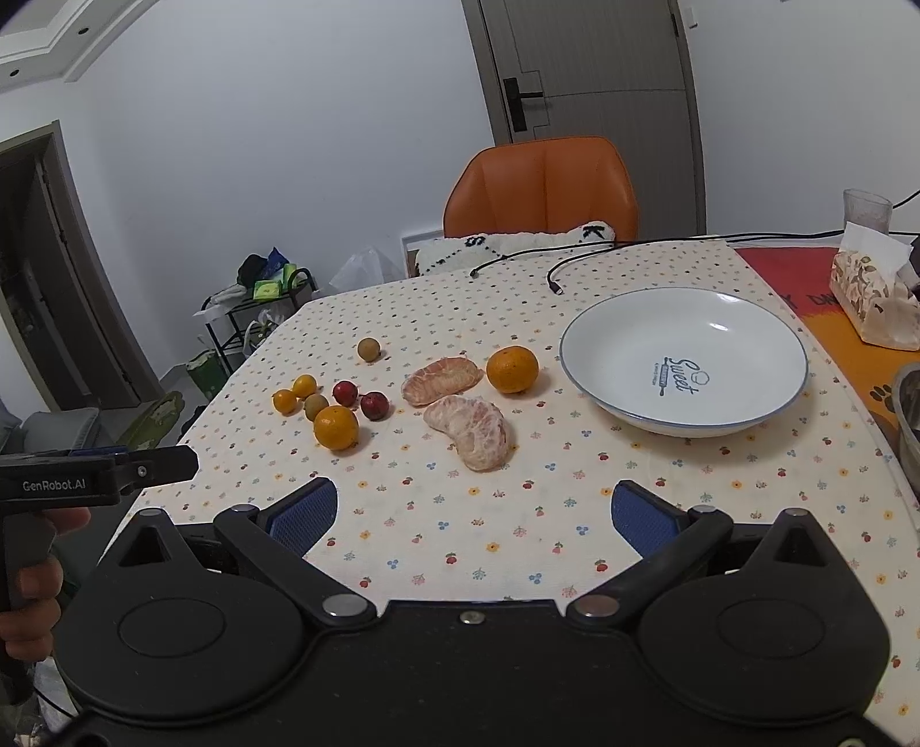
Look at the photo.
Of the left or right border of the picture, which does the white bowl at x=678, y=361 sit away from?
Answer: left
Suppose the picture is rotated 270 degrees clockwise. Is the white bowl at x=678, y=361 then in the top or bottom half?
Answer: top
